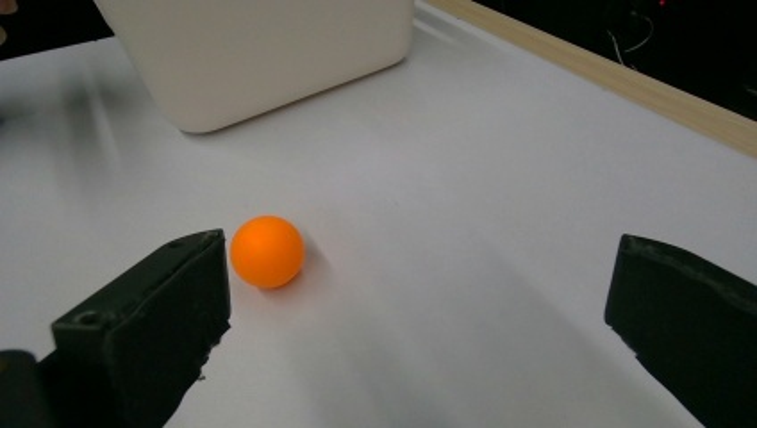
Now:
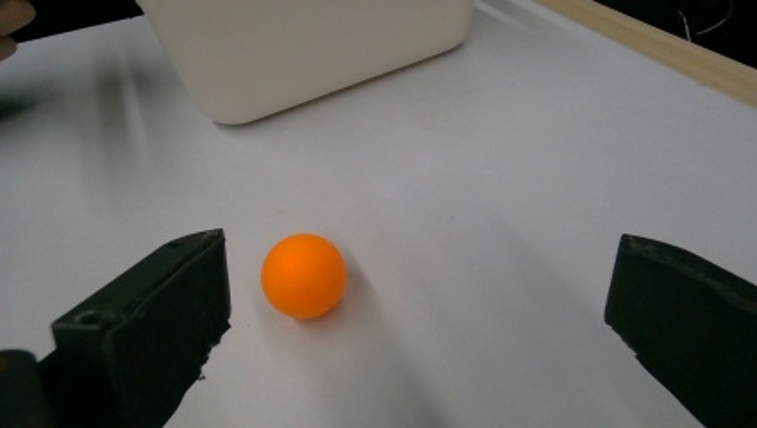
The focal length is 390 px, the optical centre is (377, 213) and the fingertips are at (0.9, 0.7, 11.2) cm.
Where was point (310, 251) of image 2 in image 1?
[272, 232]
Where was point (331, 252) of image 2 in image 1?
[291, 233]
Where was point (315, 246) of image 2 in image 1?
[275, 226]
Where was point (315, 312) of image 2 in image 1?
[277, 282]
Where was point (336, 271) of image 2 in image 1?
[296, 248]
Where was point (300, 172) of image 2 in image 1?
[263, 171]
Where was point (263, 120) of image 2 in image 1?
[227, 128]
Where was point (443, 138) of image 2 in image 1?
[390, 139]
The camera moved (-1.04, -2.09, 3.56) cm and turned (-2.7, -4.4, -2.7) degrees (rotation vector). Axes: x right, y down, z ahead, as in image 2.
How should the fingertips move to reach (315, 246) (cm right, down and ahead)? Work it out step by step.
In image 1: (275, 226)
Lens distortion: small
With the camera's turn undone = (275, 226) rotated by (2.7, 4.4, 2.7) degrees = (306, 204)
Shift in y = 204 - 246 = -42 px
Pixels from centre = 204 - 213 = -9 px
Depth = (focal length * move down - pixels from centre * move ahead) / shift = (390 * (-2.09) - (-9) * 3.56) / (-42) = (-815.1 - (-32.04)) / (-42) = -783.06 / (-42) = 18.6 cm
Right of the camera = (x - centre x) * depth / focal length = (315 - 377) * 18.6 / 390 = -3.0 cm
Down from the camera = (y - centre y) * depth / focal length = (246 - 213) * 18.6 / 390 = 1.6 cm
From the fingertips = (right, down, depth) - fingertips = (-3.0, 1.6, 18.6) - (0.9, 0.7, 11.2) = (-3.9, 0.9, 7.4) cm
Between the fingers? no
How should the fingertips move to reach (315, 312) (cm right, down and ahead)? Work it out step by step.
In image 1: (277, 282)
Lens distortion: small
With the camera's turn undone = (277, 282) rotated by (2.7, 4.4, 2.7) degrees = (306, 258)
Shift in y = 258 - 312 = -54 px
Pixels from centre = 258 - 213 = 45 px
Depth = (focal length * move down - pixels from centre * move ahead) / shift = (390 * (-2.09) - 45 * 3.56) / (-54) = (-815.1 - 160.2) / (-54) = -975.3 / (-54) = 18.1 cm
Right of the camera = (x - centre x) * depth / focal length = (315 - 377) * 18.1 / 390 = -2.9 cm
Down from the camera = (y - centre y) * depth / focal length = (312 - 213) * 18.1 / 390 = 4.6 cm
From the fingertips = (right, down, depth) - fingertips = (-2.9, 4.6, 18.1) - (0.9, 0.7, 11.2) = (-3.8, 3.9, 6.9) cm
Between the fingers? no
